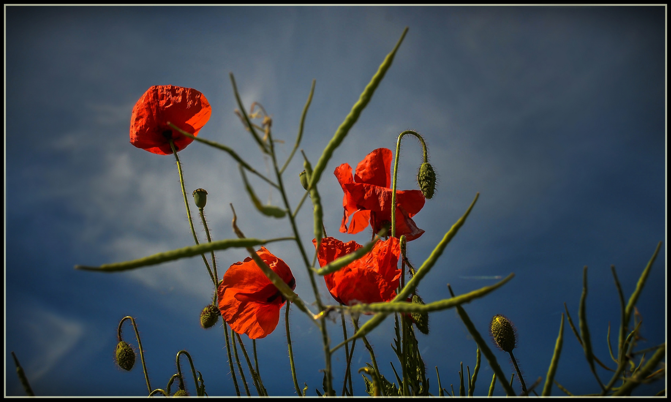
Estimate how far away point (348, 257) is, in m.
0.513
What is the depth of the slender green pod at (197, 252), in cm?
52.7
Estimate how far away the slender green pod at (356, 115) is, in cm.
58.7
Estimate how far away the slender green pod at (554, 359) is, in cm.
60.7
